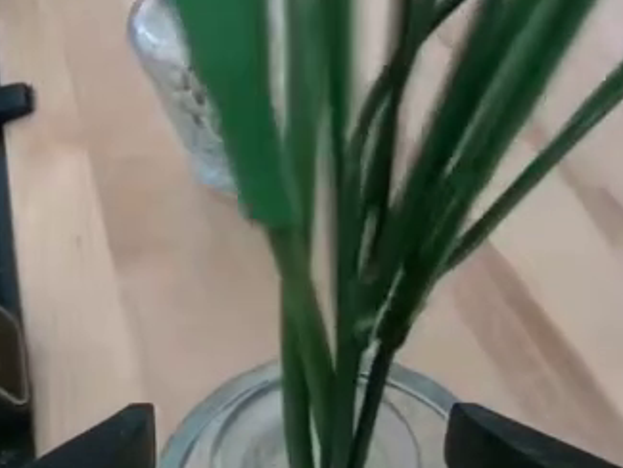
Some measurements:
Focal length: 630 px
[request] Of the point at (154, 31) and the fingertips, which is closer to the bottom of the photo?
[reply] The fingertips are closer to the bottom edge than the point at (154, 31).
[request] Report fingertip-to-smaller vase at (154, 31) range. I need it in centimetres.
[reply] The straight-line distance between the gripper tips and the smaller vase at (154, 31) is 17.7 cm.
